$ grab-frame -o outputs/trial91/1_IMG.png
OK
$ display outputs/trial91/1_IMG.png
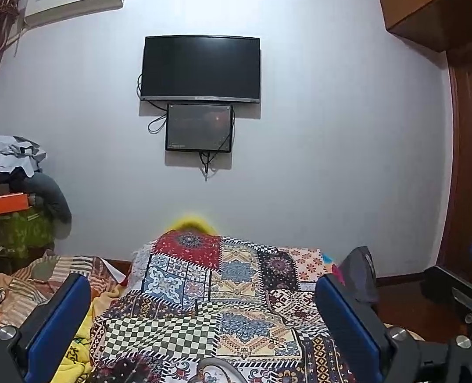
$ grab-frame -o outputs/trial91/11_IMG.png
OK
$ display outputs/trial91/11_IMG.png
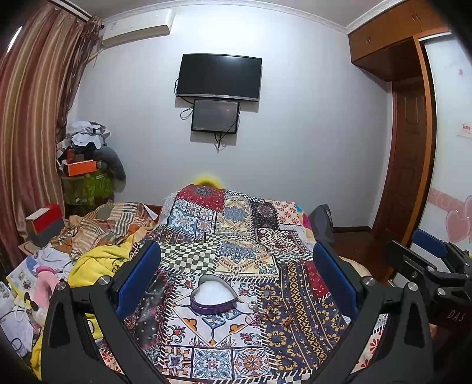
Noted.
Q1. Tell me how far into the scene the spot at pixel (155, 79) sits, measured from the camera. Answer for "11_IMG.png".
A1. Depth: 1.38 meters.

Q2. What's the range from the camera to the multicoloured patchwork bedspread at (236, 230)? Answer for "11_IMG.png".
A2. That's 0.81 meters.

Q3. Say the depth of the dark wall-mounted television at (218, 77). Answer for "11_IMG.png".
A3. I'd estimate 1.36 meters.

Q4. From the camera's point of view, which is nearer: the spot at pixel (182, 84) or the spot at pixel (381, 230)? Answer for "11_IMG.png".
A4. The spot at pixel (182, 84) is closer.

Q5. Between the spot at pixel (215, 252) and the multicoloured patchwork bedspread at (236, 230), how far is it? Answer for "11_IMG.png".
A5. 0.32 meters

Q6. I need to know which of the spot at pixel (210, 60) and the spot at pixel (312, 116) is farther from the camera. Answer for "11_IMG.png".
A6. The more distant is the spot at pixel (312, 116).

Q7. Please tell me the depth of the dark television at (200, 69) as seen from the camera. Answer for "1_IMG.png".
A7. The depth is 1.52 meters.

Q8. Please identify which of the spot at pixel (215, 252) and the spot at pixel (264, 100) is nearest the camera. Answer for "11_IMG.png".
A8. The spot at pixel (215, 252).

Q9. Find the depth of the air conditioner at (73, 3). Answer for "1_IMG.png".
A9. Depth: 1.31 meters.

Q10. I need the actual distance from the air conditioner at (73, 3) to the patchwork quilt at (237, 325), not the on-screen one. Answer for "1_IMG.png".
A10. Approximately 2.14 meters.

